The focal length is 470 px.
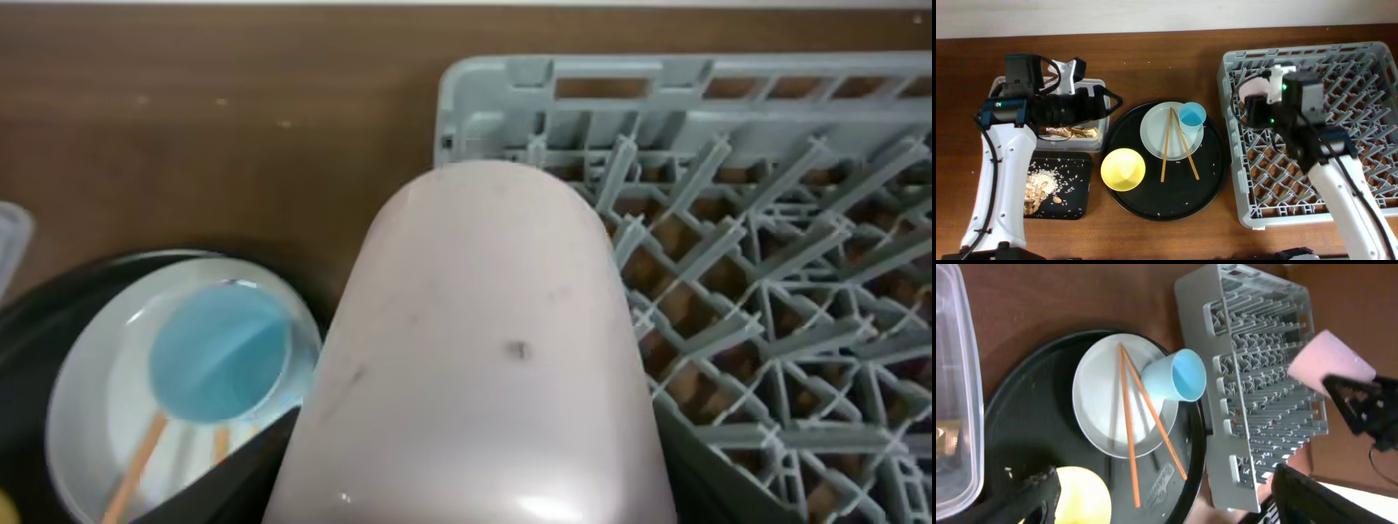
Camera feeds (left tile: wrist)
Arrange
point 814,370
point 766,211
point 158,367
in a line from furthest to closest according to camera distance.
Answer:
point 766,211, point 814,370, point 158,367

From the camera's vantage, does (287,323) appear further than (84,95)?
No

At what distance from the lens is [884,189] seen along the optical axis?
0.336 m

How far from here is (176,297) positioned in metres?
0.353

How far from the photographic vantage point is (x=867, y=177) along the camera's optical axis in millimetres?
305

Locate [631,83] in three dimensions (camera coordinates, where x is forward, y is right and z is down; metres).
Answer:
(0.340, 0.123, -0.128)

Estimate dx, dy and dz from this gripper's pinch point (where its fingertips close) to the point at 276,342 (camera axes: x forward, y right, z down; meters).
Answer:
(0.192, -0.113, 0.015)

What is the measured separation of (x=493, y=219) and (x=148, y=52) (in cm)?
53.0

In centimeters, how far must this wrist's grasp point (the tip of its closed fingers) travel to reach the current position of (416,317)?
3.2

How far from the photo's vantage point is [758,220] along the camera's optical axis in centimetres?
33.7

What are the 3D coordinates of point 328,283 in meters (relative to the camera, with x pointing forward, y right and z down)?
(0.360, -0.102, 0.017)

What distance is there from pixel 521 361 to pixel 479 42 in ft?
1.413

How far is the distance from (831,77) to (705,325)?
0.171 m

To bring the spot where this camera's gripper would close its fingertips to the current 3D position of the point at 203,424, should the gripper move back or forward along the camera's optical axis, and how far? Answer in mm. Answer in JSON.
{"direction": "forward", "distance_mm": 140}

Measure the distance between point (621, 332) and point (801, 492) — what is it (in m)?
0.280

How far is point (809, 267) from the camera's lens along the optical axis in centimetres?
32.3

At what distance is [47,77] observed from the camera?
0.463 metres

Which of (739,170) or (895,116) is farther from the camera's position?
(739,170)

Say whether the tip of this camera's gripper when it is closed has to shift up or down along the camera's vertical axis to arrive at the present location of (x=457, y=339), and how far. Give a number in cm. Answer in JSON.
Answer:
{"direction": "up", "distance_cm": 2.3}

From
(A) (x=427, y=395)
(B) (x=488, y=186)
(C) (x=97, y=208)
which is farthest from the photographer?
(C) (x=97, y=208)

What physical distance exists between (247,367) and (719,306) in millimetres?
305

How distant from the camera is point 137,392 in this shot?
333 millimetres

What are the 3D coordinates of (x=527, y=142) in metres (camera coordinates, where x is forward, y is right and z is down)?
(0.364, 0.051, -0.091)

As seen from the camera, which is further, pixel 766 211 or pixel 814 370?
pixel 766 211

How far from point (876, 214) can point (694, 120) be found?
154 millimetres

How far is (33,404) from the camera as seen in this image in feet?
1.105

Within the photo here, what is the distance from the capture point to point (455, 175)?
0.105m
